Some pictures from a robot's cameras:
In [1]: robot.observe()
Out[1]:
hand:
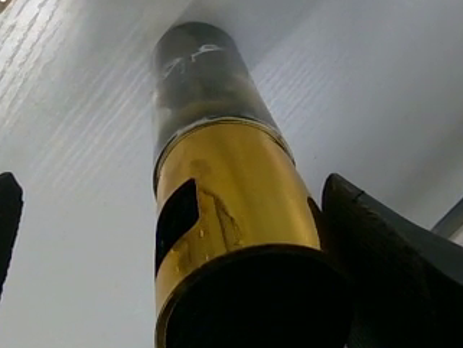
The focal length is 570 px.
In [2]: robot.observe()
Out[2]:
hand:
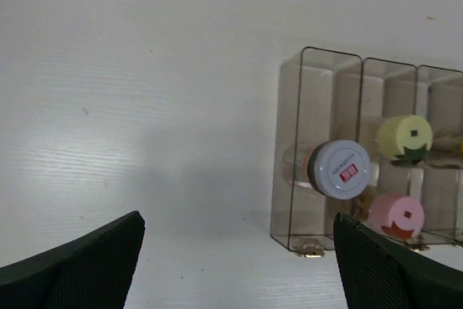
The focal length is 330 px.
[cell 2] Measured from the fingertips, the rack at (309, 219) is 12 inches away.
